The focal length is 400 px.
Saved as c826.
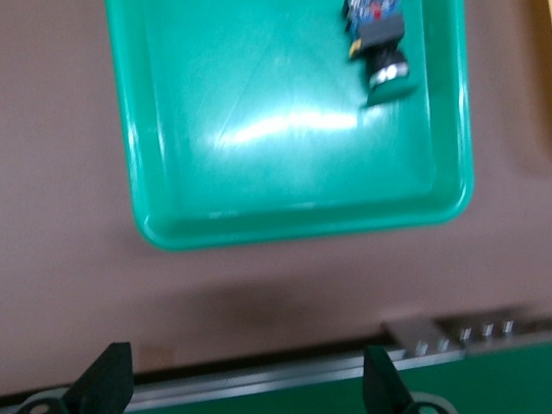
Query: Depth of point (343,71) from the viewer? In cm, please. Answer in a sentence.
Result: That's 30.5cm.
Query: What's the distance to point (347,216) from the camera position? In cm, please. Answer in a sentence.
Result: It's roughly 30.0cm from the lens.
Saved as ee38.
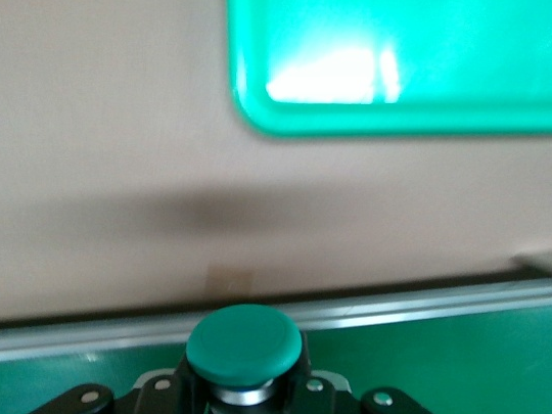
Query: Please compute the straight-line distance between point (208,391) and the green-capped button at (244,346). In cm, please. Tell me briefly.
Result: About 1.9cm apart.
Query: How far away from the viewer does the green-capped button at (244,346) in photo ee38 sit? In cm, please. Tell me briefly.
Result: 12.3cm or so.
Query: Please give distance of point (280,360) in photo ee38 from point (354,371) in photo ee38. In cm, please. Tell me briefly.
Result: roughly 8.5cm
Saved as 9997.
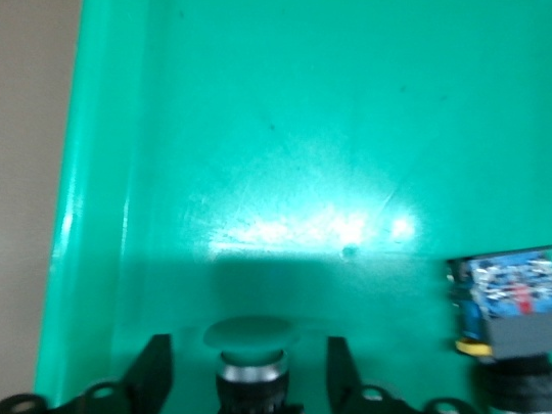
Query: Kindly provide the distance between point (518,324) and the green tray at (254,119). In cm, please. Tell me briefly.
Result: Around 14.1cm.
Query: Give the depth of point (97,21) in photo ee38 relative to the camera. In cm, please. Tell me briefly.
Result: Around 22.4cm.
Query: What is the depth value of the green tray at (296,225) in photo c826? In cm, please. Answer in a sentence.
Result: The camera is 29.7cm from the green tray at (296,225) in photo c826.
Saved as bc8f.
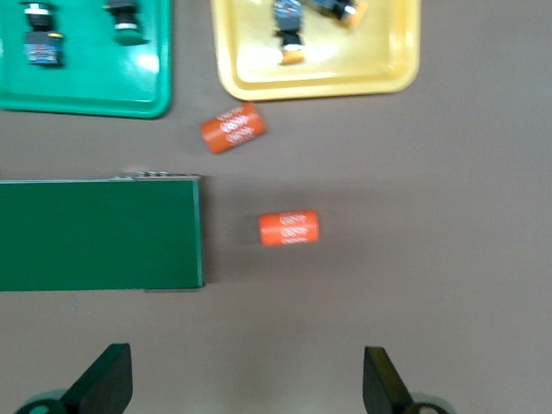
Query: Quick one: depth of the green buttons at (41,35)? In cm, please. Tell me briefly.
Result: Maybe 50.9cm.
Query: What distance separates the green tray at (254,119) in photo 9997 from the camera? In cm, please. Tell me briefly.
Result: About 19.1cm.
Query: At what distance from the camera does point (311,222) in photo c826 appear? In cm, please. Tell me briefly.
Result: Depth: 29.8cm.
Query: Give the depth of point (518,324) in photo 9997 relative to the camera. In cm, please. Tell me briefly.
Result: Maybe 14.8cm.
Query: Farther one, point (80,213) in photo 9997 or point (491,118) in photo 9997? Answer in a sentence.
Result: It's point (491,118) in photo 9997.
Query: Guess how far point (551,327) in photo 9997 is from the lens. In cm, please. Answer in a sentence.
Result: I'd say 14.7cm.
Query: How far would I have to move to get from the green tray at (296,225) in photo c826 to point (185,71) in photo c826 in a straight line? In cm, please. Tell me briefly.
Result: Estimated: 14.6cm.
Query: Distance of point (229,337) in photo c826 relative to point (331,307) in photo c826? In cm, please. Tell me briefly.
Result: Just about 8.8cm.
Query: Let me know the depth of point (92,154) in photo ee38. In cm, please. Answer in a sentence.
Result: That's 23.6cm.
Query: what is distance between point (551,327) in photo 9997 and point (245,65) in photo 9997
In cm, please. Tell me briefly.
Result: About 17.2cm, straight-line.
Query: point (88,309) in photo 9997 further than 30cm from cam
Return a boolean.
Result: false
